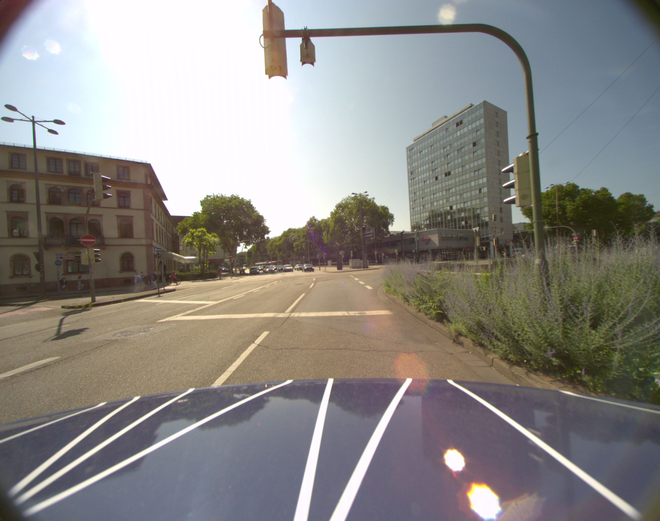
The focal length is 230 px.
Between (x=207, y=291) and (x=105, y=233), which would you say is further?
(x=105, y=233)

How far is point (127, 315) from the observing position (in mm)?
9255

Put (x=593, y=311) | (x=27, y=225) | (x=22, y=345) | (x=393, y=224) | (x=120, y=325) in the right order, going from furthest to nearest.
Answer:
(x=393, y=224) > (x=27, y=225) > (x=120, y=325) > (x=22, y=345) > (x=593, y=311)

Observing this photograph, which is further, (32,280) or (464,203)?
(464,203)

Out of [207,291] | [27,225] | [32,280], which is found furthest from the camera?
[27,225]

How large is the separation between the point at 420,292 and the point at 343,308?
131 inches

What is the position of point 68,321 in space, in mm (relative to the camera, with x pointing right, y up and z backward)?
(-10078, -2245, -8884)

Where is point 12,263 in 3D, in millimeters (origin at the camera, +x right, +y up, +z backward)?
(-33898, -71, -24651)

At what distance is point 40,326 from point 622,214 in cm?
11772

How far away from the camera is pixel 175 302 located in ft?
39.7

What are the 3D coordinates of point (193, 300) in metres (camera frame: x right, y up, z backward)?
(-7.27, -1.99, -12.22)

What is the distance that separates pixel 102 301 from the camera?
13692 millimetres

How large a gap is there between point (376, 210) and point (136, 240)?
179 feet

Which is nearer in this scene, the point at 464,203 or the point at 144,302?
the point at 144,302

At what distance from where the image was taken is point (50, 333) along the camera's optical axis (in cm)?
709

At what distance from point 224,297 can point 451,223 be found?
77.2 meters

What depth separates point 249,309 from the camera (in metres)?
8.62

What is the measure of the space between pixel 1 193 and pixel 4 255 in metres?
6.47

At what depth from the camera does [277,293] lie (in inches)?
505

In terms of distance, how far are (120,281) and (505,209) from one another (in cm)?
8831

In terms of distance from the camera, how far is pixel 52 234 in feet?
85.9

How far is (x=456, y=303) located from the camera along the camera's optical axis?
4.59 m

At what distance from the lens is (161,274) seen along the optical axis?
1439 inches
